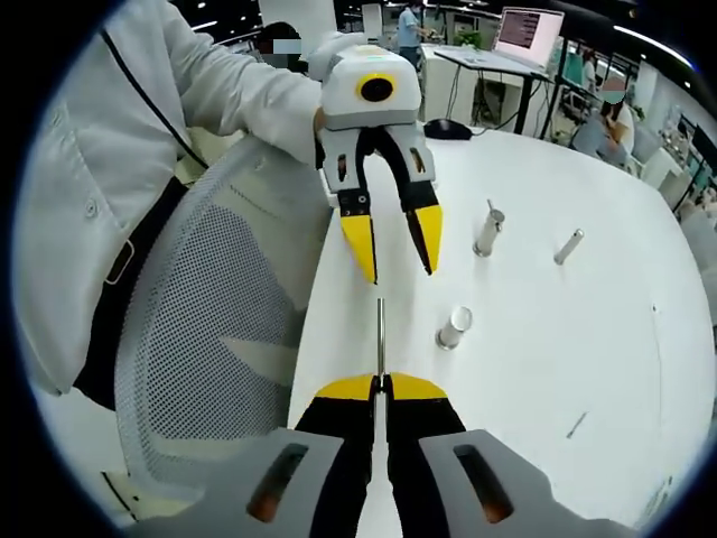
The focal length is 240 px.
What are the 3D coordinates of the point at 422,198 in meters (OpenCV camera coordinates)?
(0.036, -0.052, 0.162)

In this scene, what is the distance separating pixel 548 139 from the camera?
140.2 cm

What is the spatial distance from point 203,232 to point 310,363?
0.179 metres

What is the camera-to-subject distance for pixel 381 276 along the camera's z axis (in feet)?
0.903

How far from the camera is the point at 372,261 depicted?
158 millimetres

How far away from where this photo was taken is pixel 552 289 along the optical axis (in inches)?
9.40

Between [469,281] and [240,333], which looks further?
[469,281]

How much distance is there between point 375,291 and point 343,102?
19.4 cm

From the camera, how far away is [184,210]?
0.179m

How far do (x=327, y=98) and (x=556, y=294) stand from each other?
0.322 m

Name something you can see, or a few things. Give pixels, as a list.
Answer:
- cotter pin (381, 331)

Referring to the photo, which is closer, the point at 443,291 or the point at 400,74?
the point at 400,74

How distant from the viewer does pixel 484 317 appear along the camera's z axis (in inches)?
9.26

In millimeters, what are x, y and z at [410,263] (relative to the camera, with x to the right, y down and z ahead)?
(46, -10, 281)

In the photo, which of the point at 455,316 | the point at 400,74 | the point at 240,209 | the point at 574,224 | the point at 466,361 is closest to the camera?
the point at 400,74

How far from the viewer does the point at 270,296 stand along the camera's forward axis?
0.279 m

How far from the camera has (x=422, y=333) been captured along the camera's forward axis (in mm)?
235

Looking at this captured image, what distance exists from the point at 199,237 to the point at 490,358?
324 millimetres
